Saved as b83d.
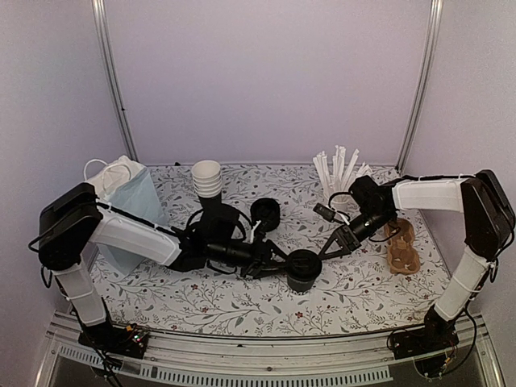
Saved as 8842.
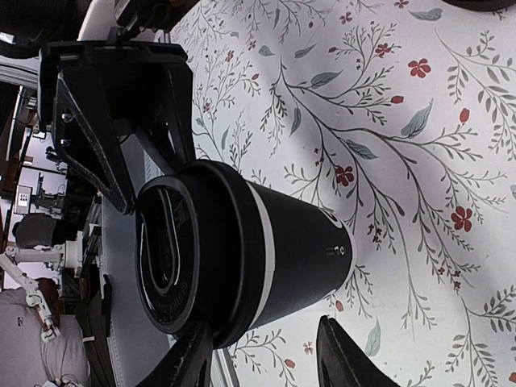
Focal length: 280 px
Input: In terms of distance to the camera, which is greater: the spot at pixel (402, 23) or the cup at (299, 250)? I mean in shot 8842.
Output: the spot at pixel (402, 23)
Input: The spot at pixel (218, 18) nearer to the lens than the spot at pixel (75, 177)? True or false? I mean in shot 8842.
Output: true
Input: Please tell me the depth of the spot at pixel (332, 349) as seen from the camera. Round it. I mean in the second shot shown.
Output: approximately 7 centimetres
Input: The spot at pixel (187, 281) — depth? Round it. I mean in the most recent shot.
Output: approximately 10 centimetres
